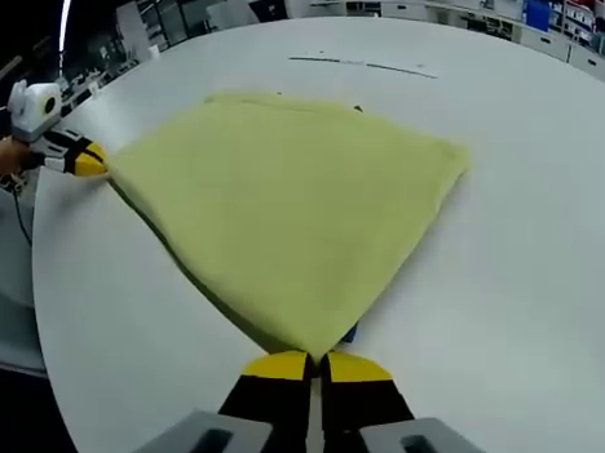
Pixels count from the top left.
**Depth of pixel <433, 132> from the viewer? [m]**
0.228 m, roughly.

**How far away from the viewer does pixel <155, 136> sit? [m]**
Close to 0.316 m.

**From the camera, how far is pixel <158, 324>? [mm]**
150 mm.

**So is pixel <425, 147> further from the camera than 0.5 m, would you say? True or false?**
false

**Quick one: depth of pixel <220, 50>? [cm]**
72.9 cm or so.

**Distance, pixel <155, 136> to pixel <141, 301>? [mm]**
I'd say 246 mm.

